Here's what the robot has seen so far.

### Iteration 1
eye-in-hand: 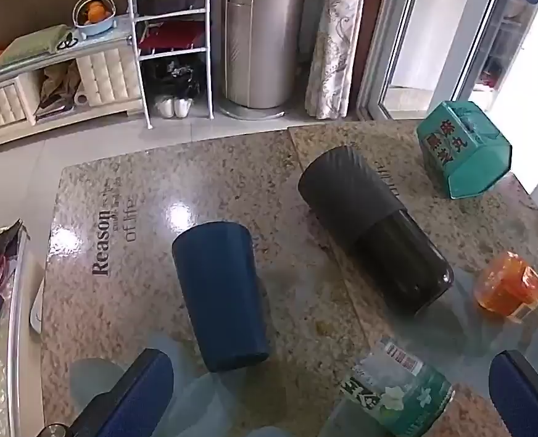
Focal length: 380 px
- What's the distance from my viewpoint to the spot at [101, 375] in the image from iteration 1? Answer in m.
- 0.310 metres

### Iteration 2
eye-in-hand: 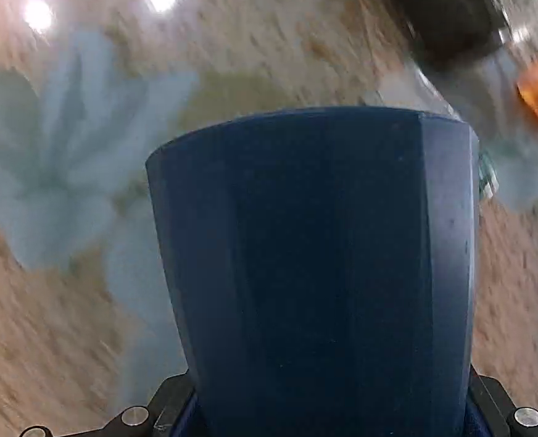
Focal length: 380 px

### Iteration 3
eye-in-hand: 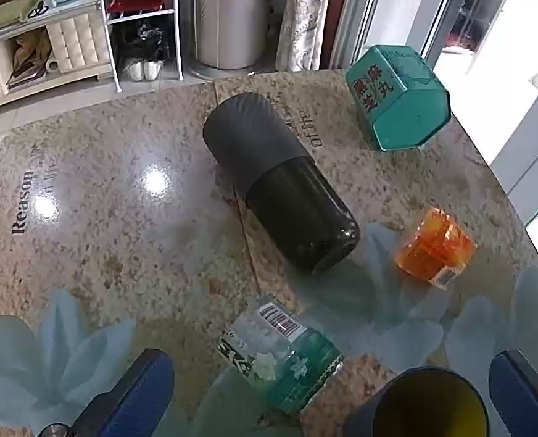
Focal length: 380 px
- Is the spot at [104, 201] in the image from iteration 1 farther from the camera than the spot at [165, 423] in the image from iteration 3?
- yes
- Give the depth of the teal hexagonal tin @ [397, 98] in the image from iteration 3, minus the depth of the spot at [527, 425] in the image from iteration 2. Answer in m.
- 0.306 metres
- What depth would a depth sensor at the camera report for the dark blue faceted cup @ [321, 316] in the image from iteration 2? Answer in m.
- 0.055 metres
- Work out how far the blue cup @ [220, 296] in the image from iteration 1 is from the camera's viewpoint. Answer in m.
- 0.300 metres
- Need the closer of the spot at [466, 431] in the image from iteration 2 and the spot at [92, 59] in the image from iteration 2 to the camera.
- the spot at [466, 431] in the image from iteration 2
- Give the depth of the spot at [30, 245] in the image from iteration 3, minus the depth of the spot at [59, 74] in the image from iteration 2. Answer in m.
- 0.146 metres
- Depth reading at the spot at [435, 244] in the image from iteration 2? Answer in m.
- 0.055 metres
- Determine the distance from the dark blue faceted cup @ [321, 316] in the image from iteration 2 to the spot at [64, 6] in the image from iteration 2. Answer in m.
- 0.274 metres
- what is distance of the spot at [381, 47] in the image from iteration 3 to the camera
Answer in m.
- 0.395 metres
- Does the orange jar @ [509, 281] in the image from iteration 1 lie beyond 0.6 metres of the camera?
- no
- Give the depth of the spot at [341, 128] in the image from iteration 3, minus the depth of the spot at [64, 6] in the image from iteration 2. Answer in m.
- 0.243 metres
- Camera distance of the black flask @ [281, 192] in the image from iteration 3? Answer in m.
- 0.311 metres
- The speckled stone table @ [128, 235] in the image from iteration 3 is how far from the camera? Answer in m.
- 0.358 metres
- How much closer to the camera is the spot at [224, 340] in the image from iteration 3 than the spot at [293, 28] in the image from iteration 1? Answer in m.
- 1.256 metres
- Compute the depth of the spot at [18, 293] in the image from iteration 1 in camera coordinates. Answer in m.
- 0.698 metres
